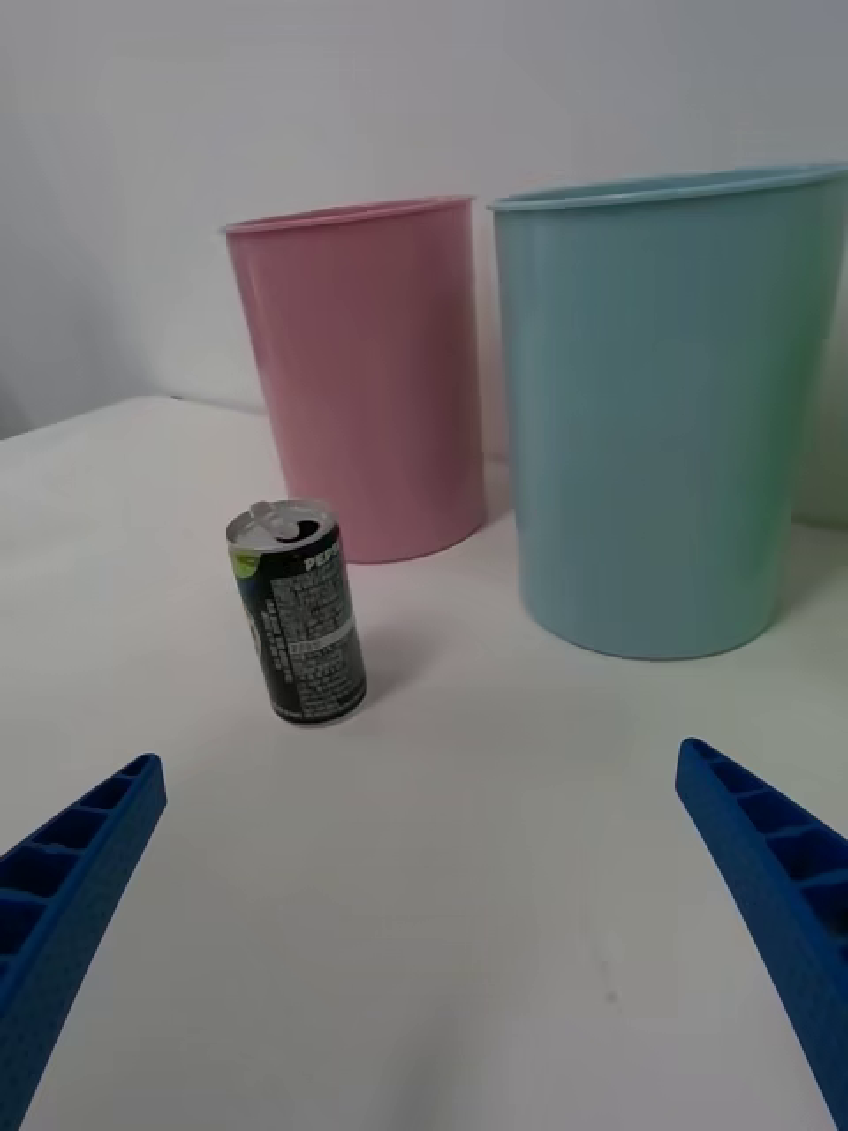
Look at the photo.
sensor-to-small dark aluminum can distance (centimeters) = 31.7
sensor-to-light blue bin at <672, 407> distance (centimeters) = 29.5
sensor-to-pink bin at <364, 371> distance (centimeters) = 42.5
the small dark aluminum can grasp width (centimeters) = 5.0
